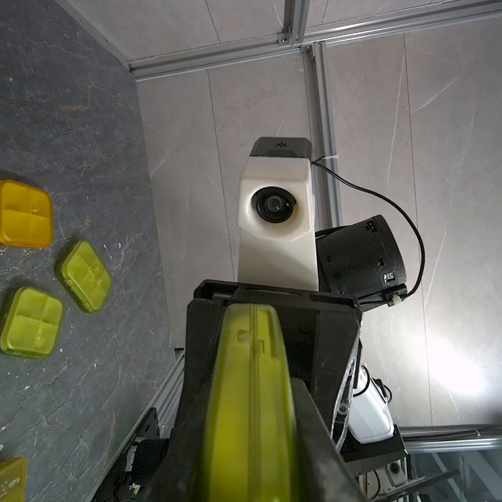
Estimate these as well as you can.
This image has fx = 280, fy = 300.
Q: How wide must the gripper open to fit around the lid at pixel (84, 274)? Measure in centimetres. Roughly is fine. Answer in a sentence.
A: The real width of the lid at pixel (84, 274) is roughly 6 cm.
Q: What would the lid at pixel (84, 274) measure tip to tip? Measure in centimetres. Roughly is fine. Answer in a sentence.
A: From one end to the other, the lid at pixel (84, 274) is roughly 9 cm.
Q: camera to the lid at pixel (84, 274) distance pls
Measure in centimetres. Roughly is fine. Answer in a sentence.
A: The lid at pixel (84, 274) has a depth from the camera of 42 cm.
